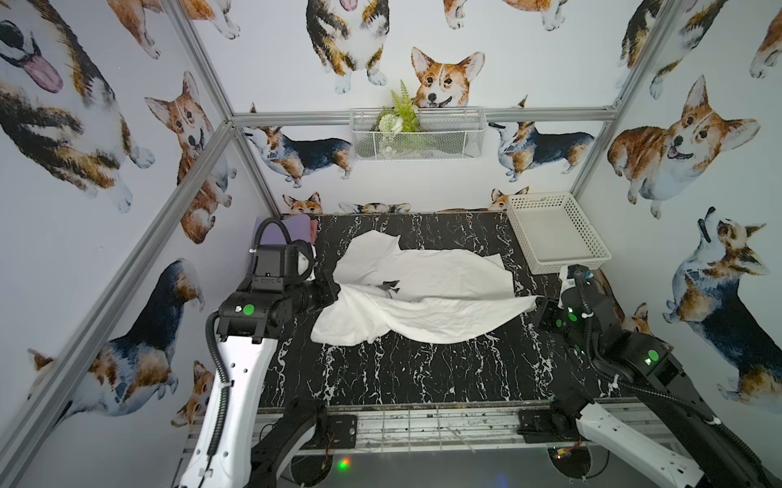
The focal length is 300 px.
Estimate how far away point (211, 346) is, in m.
0.396
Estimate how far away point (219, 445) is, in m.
0.367
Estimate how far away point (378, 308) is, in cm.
74.8
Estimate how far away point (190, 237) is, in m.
0.761
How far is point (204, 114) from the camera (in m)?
0.839
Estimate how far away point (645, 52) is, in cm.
81.9
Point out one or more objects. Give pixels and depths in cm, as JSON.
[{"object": "artificial green fern plant", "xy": [400, 117], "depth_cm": 83.4}]
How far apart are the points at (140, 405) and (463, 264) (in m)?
0.921
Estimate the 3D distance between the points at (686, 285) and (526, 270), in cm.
42.0
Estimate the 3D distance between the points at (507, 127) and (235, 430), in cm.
102.7
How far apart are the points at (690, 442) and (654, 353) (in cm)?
12.7
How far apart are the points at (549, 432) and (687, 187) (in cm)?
69.2
